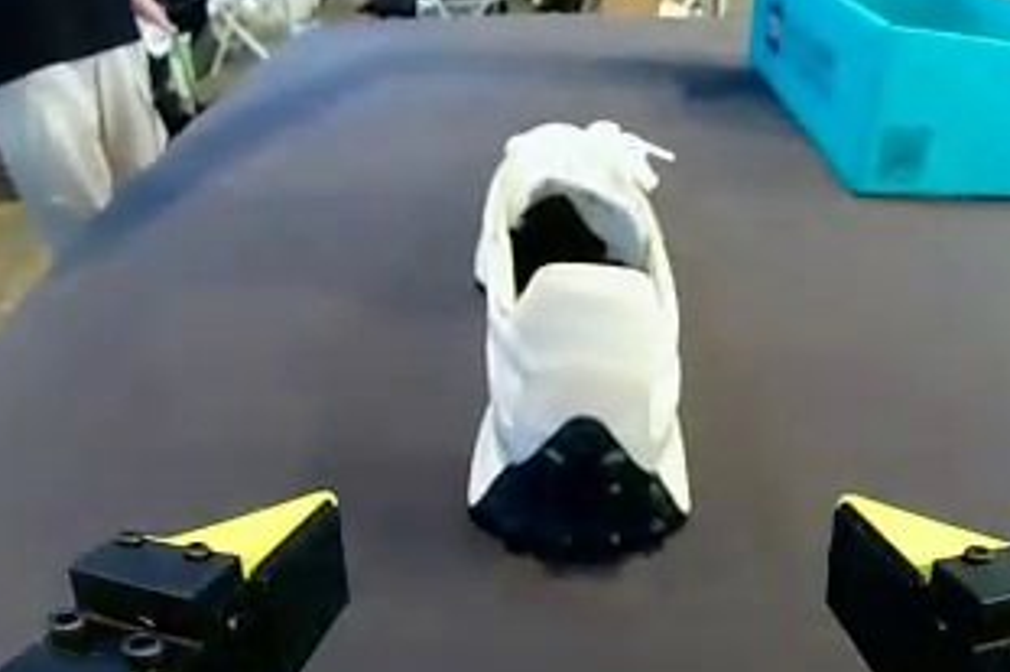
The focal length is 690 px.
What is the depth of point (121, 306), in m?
0.385
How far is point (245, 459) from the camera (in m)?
0.291
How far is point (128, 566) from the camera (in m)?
0.068
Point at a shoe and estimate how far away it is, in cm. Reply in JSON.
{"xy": [576, 313], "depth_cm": 21.4}
